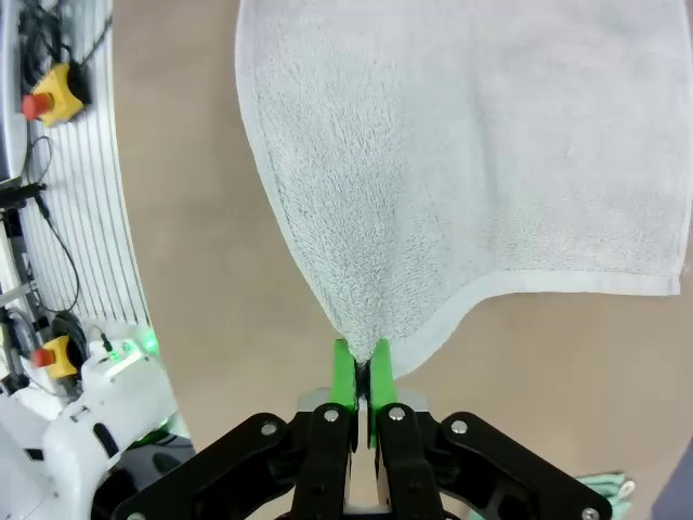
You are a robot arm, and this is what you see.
Query: Tell me how far into the scene point [157, 200] sits, measured from the camera. Round it.
Result: Roughly 0.34 m
Query: Along the viewing direction, how far away is point [27, 268]? Round it.
Result: Roughly 0.66 m
Query: Estimate depth: point [131, 427]. Round it.
Result: Roughly 0.52 m
Query: Who's closer to the camera, point [31, 157] or point [675, 351]?
Result: Point [675, 351]
Query: Give the depth of point [171, 90] relative to the camera. Round it.
Result: Roughly 0.29 m
Query: Judging from the image, how far is point [31, 157] from point [27, 268]? Round it.
Result: Roughly 0.26 m
